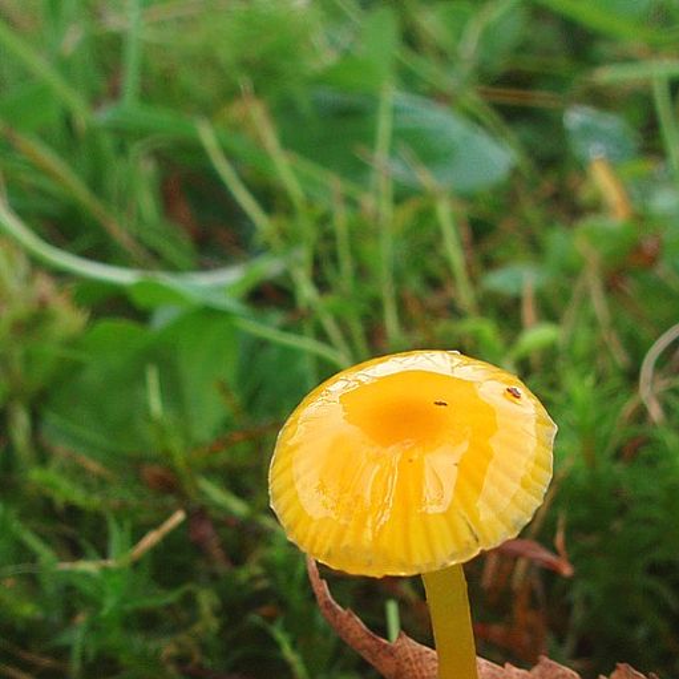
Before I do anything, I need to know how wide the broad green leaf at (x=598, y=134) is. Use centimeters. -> 1.1 cm.
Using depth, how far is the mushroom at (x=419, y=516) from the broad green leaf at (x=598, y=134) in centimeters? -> 11.6 cm.
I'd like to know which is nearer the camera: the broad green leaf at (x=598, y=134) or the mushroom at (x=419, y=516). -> The mushroom.
